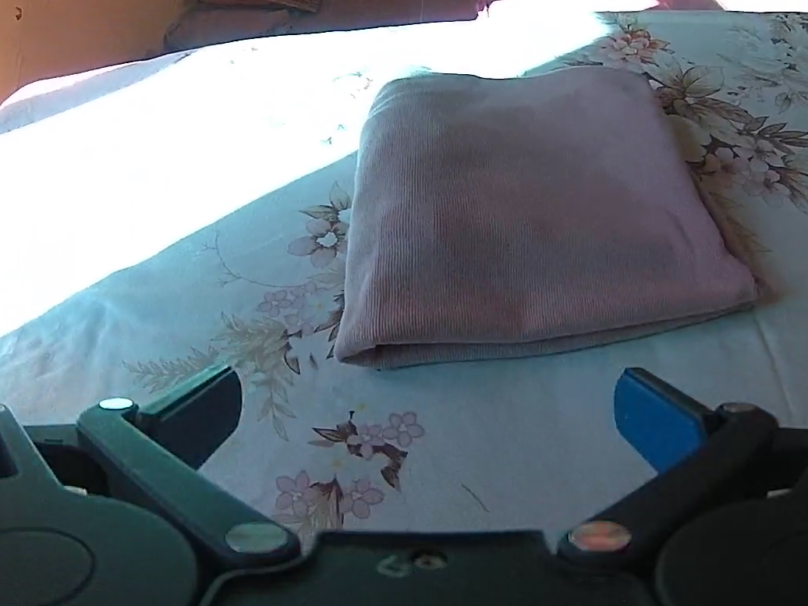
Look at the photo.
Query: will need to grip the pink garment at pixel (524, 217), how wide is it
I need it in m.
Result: 0.220 m
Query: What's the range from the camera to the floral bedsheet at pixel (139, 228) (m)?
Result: 0.455 m
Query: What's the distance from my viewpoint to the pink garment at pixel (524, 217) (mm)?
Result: 350 mm
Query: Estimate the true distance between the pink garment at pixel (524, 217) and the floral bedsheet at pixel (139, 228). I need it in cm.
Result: 32.4 cm
